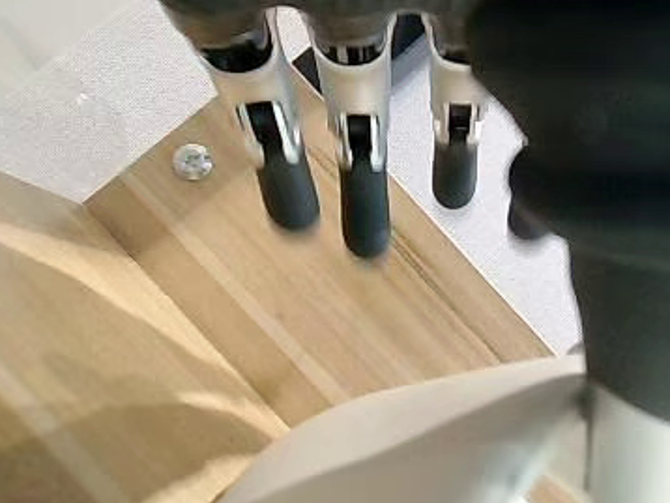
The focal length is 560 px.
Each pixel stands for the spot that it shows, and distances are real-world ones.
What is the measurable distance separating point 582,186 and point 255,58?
2.92 inches

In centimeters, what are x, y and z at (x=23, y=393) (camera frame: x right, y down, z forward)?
(-3.6, 1.7, 7.1)

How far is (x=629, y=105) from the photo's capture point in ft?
0.153

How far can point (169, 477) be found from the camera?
80 millimetres

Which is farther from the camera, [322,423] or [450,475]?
[322,423]

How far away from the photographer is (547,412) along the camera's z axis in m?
0.070

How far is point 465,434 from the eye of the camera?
0.074 metres

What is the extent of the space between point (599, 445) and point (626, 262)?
0.98 inches

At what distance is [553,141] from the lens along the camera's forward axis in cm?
5.3

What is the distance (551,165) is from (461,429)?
0.039 meters

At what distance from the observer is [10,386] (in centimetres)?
7.0

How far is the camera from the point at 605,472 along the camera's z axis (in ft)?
0.204

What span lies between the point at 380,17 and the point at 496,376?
5.6 centimetres

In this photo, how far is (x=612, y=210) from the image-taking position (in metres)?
0.050

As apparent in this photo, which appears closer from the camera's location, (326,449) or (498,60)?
(498,60)

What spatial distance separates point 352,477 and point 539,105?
54mm

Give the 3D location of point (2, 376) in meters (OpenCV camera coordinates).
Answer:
(-0.038, 0.015, 0.070)

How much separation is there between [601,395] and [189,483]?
0.189 ft

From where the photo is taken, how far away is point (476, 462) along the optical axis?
69 mm

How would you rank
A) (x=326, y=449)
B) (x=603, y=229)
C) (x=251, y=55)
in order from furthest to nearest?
(x=251, y=55)
(x=326, y=449)
(x=603, y=229)

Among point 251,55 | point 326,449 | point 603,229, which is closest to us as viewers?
point 603,229

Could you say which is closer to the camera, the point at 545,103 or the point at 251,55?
the point at 545,103

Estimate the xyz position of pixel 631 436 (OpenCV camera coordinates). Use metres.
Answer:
(0.032, 0.020, 0.057)
